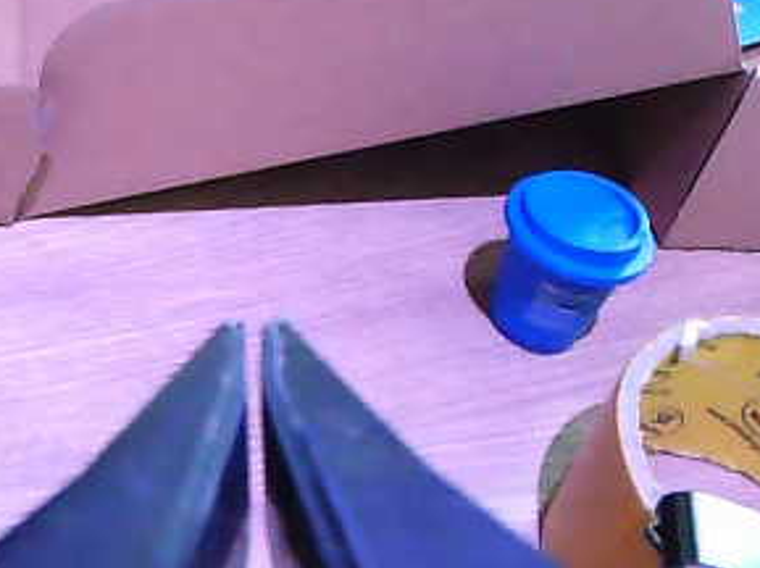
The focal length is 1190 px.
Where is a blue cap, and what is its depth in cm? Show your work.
Position in the image: (571, 256)
Endpoints: (505, 202), (650, 250)
Size in the image = sqrt((650 - 505)**2 + (250 - 202)**2) = 153 px
Real size ~ 3.7 cm
Depth = focal length * real size / size in the image = 1190 * 3.7 / 153 = 28.8 cm
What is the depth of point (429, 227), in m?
0.350
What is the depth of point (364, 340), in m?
0.313
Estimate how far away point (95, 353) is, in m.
0.300
